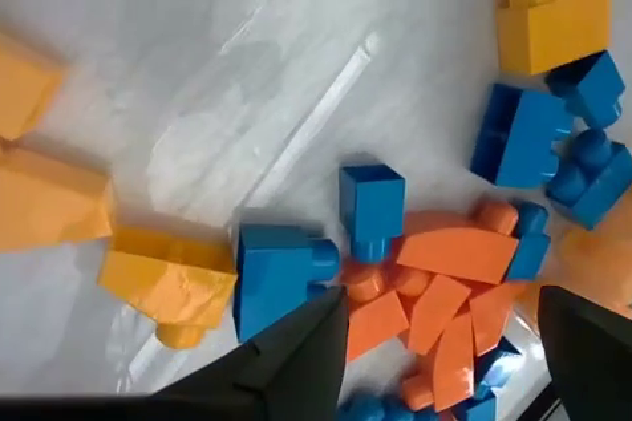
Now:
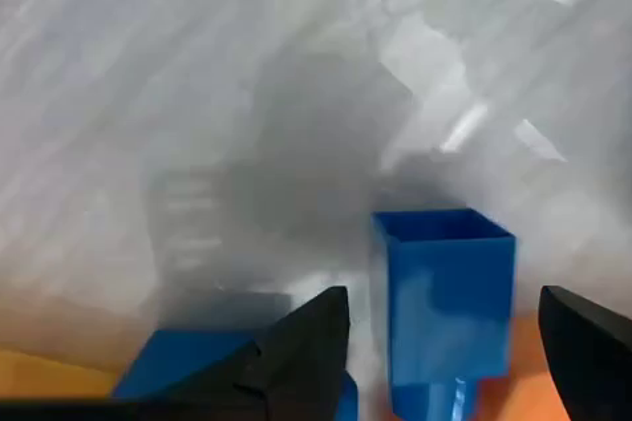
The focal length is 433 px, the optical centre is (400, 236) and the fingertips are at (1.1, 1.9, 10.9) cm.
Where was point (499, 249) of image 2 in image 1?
[398, 184]
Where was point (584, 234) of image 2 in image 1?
[438, 175]
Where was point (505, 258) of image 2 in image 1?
[401, 188]
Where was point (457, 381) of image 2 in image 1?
[381, 239]
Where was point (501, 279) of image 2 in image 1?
[399, 197]
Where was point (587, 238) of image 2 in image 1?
[439, 176]
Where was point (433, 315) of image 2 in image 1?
[371, 212]
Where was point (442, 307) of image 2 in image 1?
[375, 209]
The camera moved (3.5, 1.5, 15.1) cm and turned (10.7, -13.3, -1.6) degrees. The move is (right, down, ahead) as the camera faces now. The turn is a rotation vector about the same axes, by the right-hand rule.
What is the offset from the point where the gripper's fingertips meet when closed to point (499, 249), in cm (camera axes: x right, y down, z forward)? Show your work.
In image 1: (398, 184)
Lens distortion: small
With the camera's turn undone = (398, 184) rotated by (-10.7, 13.3, 1.6) degrees = (501, 267)
Disparity in y = 267 − 249 = 18 px
Pixels from centre = 267 − 236 = 31 px
Depth = (focal length × move down − pixels from centre × move ahead) ÷ disparity = (433 × 1.5 − 31 × 15.1) ÷ 18 = (649.5 − 468.1) ÷ 18 = 181.4 ÷ 18 = 10.1 cm
Right of the camera = (x − centre x) × depth ÷ focal length = (499 − 400) × 10.1 ÷ 433 = 2.3 cm
Down from the camera = (y − centre y) × depth ÷ focal length = (249 − 236) × 10.1 ÷ 433 = 0.3 cm
Offset = (right, down, depth) − fingertips = (2.3, 0.3, 10.1) − (1.1, 1.9, 10.9) = (1.2, -1.6, -0.8) cm
Between the fingers? maybe
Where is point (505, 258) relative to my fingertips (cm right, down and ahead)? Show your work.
In image 1: (401, 188)
Lens distortion: small, but there's too little parallax to triangulate reliably
Estimated depth ≈ 10.5 cm
Right of the camera = (x − centre x) × depth ÷ focal length = (505 − 400) × 10.5 ÷ 433 = 2.5 cm
Down from the camera = (y − centre y) × depth ÷ focal length = (258 − 236) × 10.5 ÷ 433 = 0.5 cm
Offset = (right, down, depth) − fingertips = (2.5, 0.5, 10.5) − (1.1, 1.9, 10.9) = (1.4, -1.4, -0.4) cm
Between the fingers? maybe
